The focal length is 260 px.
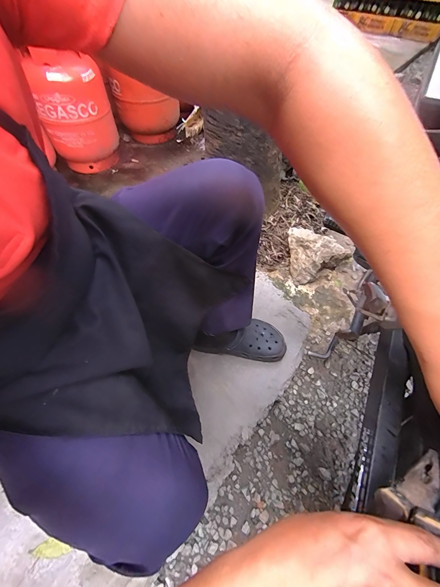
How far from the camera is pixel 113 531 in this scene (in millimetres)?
295

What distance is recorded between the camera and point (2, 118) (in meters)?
0.182

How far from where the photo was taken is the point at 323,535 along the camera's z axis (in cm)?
18.3

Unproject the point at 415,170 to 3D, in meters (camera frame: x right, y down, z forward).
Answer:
(0.123, -0.077, 0.163)

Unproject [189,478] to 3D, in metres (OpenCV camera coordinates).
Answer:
(-0.042, 0.256, 0.360)

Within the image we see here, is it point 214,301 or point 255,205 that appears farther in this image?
point 214,301

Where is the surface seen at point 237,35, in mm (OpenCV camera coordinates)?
(10, -149, 150)

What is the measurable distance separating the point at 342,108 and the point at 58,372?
16.06 inches

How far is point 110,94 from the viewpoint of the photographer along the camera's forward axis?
3.883ft

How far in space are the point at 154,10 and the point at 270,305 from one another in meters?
0.736

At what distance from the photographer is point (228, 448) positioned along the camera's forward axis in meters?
0.618

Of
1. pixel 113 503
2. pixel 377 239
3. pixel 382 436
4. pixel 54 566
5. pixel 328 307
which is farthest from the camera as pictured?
pixel 328 307

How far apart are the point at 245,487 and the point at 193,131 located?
123.1 cm

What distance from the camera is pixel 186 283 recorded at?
18.65 inches

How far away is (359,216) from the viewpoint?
0.179 m

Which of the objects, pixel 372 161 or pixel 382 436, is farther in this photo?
pixel 382 436

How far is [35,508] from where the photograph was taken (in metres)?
0.304

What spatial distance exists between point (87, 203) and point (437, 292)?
444 mm

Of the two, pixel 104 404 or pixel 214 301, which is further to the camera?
pixel 214 301

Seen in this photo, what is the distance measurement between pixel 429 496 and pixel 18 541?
2.350 ft

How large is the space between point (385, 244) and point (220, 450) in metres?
0.606

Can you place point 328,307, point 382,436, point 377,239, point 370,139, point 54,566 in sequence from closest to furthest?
point 370,139 → point 377,239 → point 382,436 → point 54,566 → point 328,307

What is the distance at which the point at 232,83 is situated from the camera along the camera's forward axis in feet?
0.567
